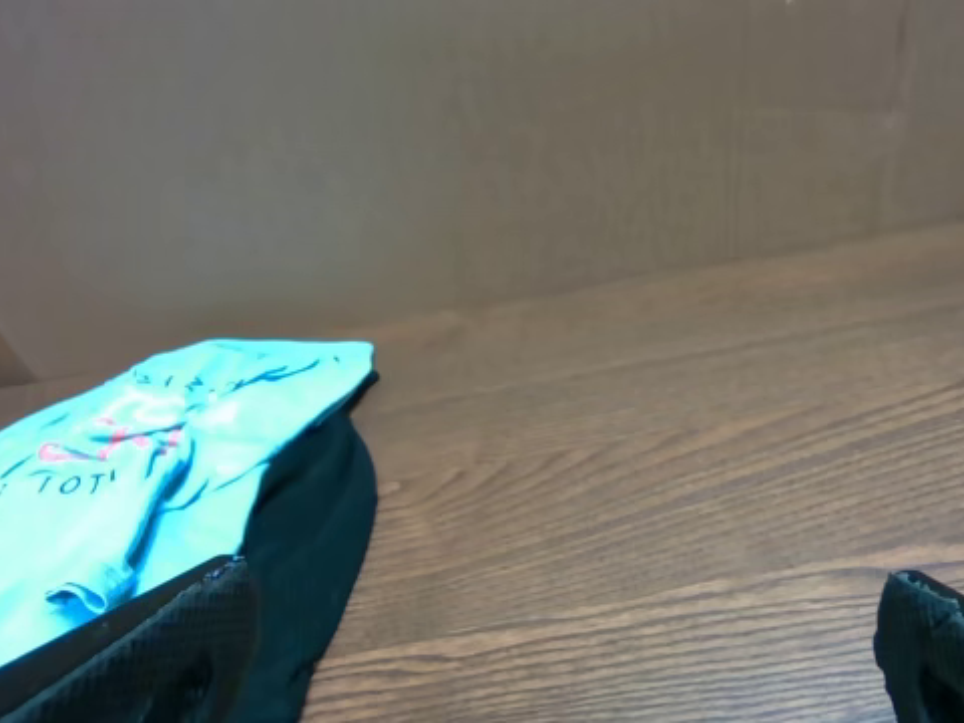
The black garment near (310, 529) lies to the gripper's left.
The approach depth from the fingertips to the cloth near (99, 499) is about 239 mm.
To center on the cloth near (99, 499), the arm must translate left.
